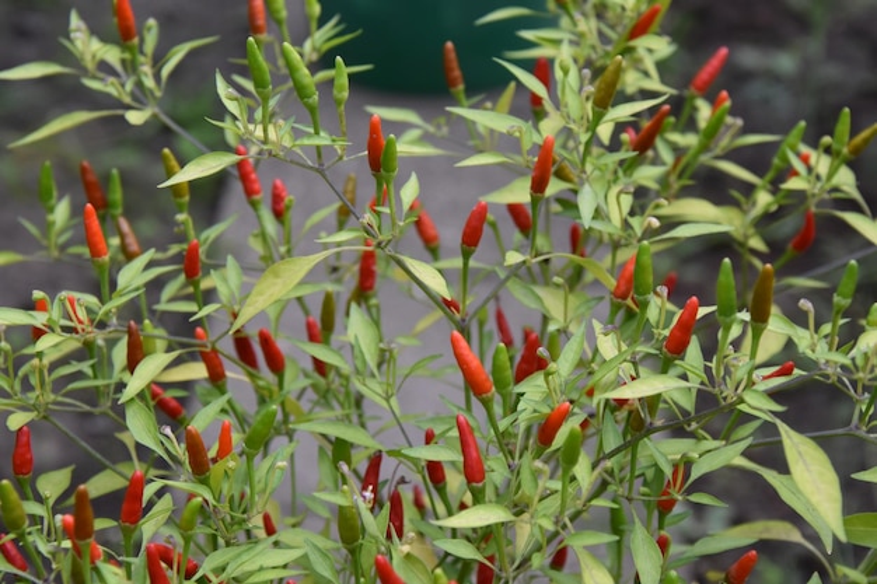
Estimate the physical length of the red chili pepper at pixel (470, 453) from the picture.
(A) 2.3 cm
(B) 5.0 cm
=> A
Report the longest visible dimension of the green leaf at pixel (814, 476).
(A) 11.6 cm
(B) 19.5 cm
(C) 4.1 cm
(D) 6.9 cm
=> C
How far back from the lens is the green leaf at pixel (814, 476)?
(A) 101.1 cm
(B) 181.1 cm
(C) 56.4 cm
(D) 31.5 cm
=> C
